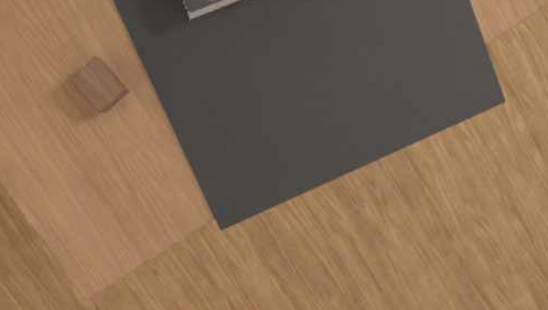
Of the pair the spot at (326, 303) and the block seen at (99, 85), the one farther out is the spot at (326, 303).
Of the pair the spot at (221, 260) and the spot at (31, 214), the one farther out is the spot at (221, 260).
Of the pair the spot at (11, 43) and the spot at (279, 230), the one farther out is the spot at (279, 230).
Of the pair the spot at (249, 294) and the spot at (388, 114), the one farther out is the spot at (249, 294).
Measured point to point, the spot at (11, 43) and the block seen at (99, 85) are 9 cm apart.
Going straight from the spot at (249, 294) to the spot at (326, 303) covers 21 cm.
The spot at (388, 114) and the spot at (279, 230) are 84 cm apart.
